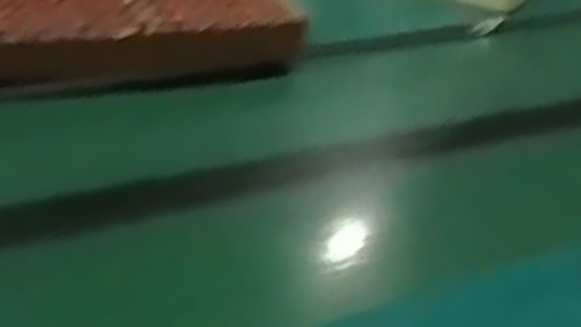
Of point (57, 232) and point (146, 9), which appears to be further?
point (146, 9)

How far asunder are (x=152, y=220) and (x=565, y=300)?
1.067 feet

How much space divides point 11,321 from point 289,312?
229 millimetres

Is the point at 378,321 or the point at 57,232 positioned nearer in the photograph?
the point at 378,321

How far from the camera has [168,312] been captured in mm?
750

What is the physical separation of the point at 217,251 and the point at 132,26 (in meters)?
0.269

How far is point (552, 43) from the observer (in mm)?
1341

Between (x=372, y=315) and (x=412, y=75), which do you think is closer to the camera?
(x=372, y=315)

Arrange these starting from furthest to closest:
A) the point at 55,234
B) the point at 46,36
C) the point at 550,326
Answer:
1. the point at 46,36
2. the point at 55,234
3. the point at 550,326

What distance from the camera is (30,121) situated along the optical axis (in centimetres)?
79.5

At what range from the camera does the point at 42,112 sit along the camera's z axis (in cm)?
80.2

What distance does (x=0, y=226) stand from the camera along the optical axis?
72.0cm

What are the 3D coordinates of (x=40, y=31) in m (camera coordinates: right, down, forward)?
(-0.240, -0.126, 0.890)

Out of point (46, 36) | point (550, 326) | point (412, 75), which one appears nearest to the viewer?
point (550, 326)

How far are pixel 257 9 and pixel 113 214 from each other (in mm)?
342

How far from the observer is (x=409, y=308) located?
0.656 metres

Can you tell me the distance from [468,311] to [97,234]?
0.970ft

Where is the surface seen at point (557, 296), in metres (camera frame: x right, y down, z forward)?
(0.186, 0.093, 0.662)

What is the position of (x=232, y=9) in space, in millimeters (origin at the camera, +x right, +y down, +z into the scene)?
(-62, -165, 1001)

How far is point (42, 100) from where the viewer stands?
2.655 feet

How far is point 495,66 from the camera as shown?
1.326 m

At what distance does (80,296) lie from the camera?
2.405 feet

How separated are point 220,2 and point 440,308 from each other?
48.4 centimetres
